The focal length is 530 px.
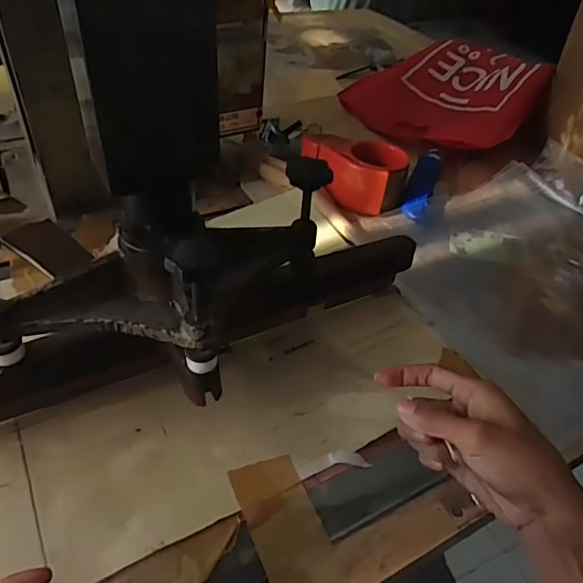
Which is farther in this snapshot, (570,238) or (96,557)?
(570,238)

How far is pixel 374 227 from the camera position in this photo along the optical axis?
0.63 m

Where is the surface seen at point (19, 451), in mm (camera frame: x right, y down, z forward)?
(-203, 119, 392)

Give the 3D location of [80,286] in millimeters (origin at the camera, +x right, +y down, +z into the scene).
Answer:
(-145, -3, 360)

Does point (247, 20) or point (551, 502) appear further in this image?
point (247, 20)

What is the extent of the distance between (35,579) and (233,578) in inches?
4.88

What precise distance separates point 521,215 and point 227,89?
0.40 metres

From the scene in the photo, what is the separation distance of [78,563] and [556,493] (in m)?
0.29

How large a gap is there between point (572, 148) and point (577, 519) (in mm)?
533

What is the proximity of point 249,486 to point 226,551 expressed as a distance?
0.05 meters

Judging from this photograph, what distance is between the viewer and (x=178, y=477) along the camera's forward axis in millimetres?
386

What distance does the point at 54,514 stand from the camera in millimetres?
361

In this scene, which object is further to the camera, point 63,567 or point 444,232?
point 444,232

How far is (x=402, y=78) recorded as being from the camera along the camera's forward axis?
2.808 ft

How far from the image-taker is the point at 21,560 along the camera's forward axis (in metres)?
0.34

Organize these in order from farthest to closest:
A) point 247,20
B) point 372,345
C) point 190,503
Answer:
point 247,20 > point 372,345 > point 190,503

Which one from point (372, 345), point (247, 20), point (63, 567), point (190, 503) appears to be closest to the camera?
point (63, 567)

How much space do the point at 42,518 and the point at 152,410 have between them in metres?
0.10

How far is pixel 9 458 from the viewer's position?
15.22 inches

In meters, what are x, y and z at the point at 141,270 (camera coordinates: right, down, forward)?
(-0.105, -0.015, 0.366)

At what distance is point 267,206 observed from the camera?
627 millimetres

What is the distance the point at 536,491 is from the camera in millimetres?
288

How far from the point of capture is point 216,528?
36.1 centimetres
